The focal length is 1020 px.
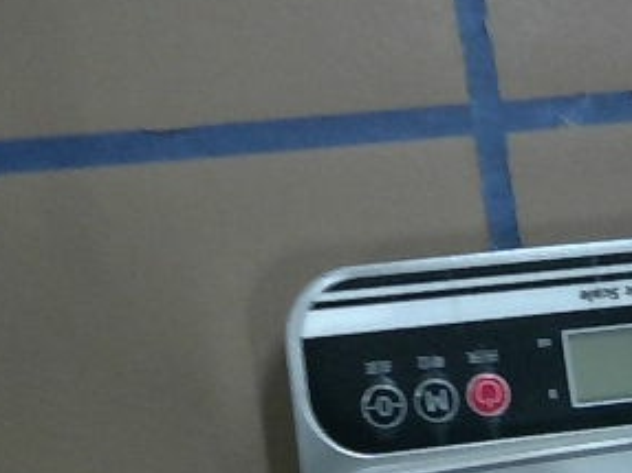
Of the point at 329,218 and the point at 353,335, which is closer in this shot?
the point at 353,335

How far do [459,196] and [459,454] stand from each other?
8.0 centimetres

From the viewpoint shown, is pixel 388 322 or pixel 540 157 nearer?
pixel 388 322

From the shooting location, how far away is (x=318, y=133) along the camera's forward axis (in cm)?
30.8

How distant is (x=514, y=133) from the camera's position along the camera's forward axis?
1.027ft

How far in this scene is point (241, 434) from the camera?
29.0 cm

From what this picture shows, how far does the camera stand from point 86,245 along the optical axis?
0.974 ft

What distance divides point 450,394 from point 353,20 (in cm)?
11.8

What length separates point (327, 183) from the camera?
306 millimetres

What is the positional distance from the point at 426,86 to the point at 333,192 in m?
0.044

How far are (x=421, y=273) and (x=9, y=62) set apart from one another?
13.4 centimetres

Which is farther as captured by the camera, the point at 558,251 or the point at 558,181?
the point at 558,181

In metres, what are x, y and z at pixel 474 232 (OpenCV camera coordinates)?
(0.048, -0.001, 0.307)

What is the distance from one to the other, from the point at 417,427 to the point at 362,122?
0.094 meters

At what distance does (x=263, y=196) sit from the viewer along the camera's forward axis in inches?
11.95

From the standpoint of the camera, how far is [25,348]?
0.290 m

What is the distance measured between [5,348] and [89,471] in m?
0.042

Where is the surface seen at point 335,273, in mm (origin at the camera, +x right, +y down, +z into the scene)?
(6, 10, 282)

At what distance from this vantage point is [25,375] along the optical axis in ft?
0.949

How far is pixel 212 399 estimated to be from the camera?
291mm

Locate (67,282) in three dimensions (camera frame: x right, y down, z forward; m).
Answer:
(-0.071, 0.013, 0.295)
